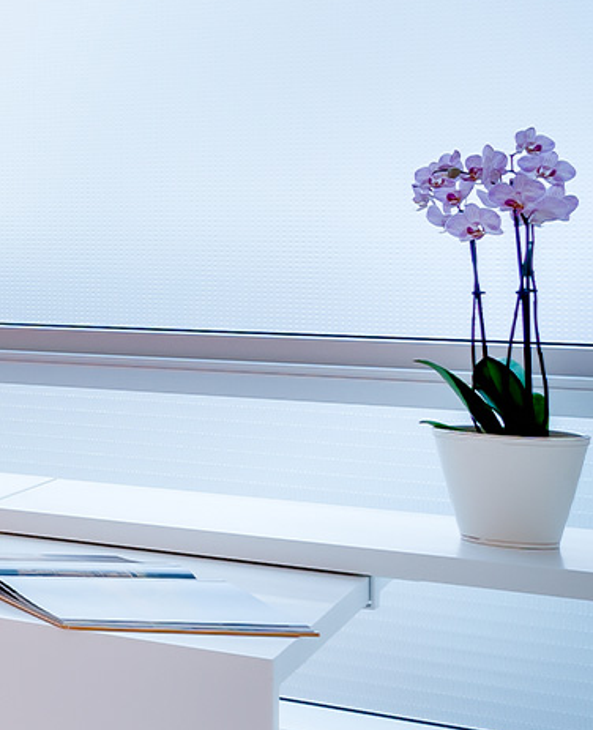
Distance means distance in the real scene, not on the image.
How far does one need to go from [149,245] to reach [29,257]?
235mm

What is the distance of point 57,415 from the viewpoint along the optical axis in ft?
6.28

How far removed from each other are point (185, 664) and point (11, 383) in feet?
3.26

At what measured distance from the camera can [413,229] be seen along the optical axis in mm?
1695

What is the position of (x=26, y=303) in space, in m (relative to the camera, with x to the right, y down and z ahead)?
(-0.49, -0.11, 1.92)

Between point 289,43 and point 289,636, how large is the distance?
3.37ft

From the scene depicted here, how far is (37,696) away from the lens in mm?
1134

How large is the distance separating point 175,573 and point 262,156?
774mm

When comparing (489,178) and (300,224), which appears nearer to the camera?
(489,178)

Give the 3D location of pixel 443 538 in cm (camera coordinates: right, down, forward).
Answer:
(19, 22, 141)

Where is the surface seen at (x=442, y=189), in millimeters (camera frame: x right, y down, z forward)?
(186, -224, 1391)

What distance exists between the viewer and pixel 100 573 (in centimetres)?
126

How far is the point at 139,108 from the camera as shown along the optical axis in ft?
6.00

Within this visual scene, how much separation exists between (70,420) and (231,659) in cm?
94

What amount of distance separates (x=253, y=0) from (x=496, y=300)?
63 centimetres

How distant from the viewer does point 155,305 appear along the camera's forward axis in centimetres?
185

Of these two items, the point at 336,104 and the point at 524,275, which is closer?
the point at 524,275

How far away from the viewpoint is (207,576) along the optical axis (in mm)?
1325

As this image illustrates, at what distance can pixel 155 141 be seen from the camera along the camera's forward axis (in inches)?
71.9

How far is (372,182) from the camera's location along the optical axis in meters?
1.71
